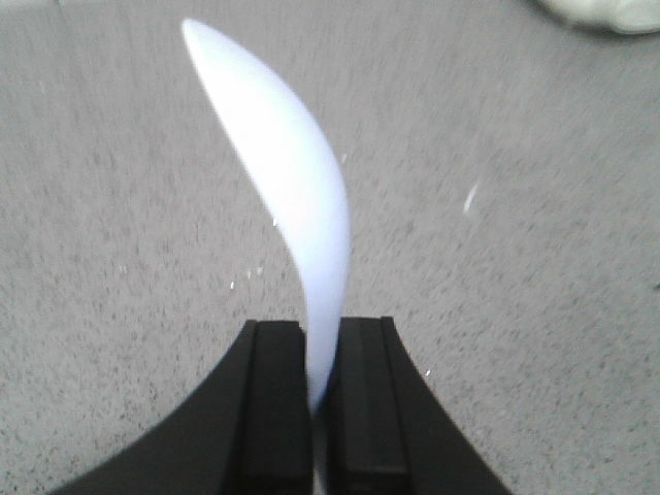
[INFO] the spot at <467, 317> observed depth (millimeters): 366
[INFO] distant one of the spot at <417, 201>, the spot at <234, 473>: spot at <417, 201>
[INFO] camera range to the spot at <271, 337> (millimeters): 104
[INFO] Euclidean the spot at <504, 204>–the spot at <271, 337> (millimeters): 362
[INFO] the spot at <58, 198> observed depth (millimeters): 399
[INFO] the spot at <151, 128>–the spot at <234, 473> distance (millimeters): 416
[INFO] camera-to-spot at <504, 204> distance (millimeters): 424
